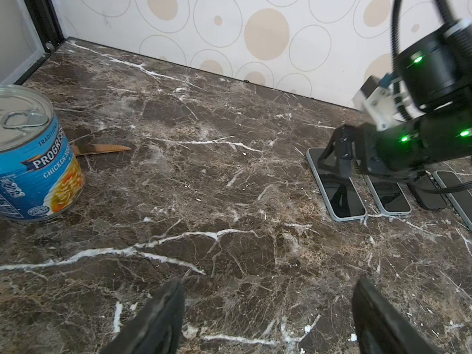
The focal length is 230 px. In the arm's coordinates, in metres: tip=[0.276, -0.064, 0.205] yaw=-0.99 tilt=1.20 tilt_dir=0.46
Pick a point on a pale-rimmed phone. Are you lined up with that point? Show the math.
Pale-rimmed phone: at (336, 190)
Going straight down, the gripper lands at: (208, 346)
Offset right in the picture ≈ 0.198 m
Offset up in the picture ≈ 0.219 m
Picture right, in the arm's axes = (cos(yaw), sin(yaw)) = (cos(-0.99), sin(-0.99)) = (0.549, -0.836)
Picture up, in the arm's axes = (-sin(yaw), cos(yaw)) = (0.836, 0.549)
Move = offset right × picture right + offset up × picture up = 0.198 × (0.549, -0.836) + 0.219 × (0.836, 0.549) = (0.292, -0.045) m
Target = tip + move = (0.276, -0.064) + (0.292, -0.045) = (0.568, -0.109) m
Length of the move = √(0.292² + (-0.045)²) = 0.295 m
Lined up (within 0.02 m)? 0.295 ≥ 0.02, so no
